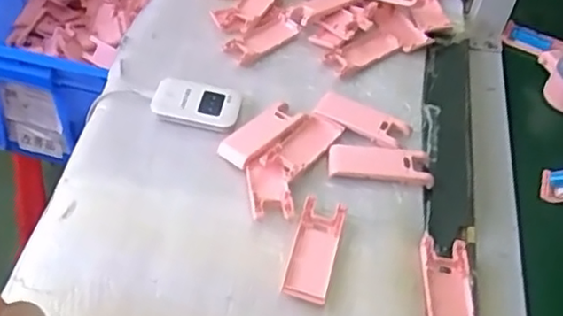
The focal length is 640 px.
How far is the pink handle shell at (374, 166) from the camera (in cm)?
65.3
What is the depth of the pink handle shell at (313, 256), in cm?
57.6
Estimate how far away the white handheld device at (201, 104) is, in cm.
70.6
